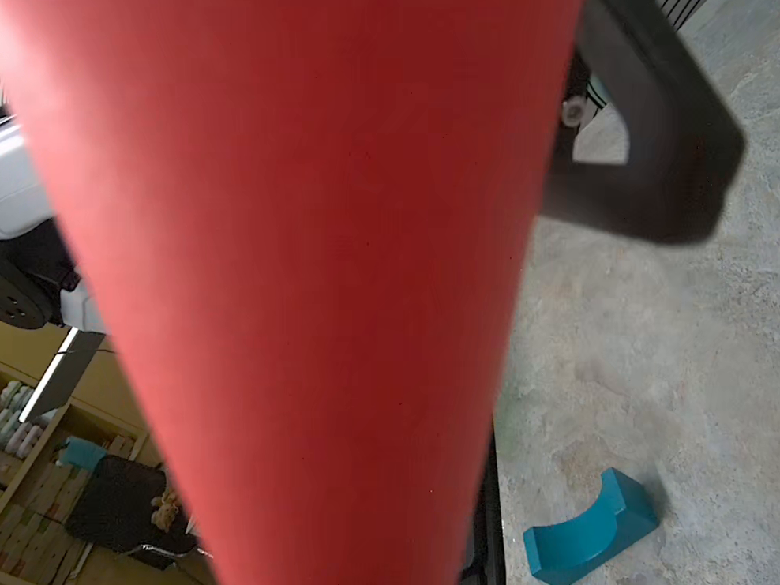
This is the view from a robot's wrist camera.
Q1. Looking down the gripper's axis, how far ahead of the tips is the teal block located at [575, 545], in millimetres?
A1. ~141 mm.

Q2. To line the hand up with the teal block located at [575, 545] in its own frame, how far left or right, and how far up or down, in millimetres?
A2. Right by 123 mm, then down by 213 mm.

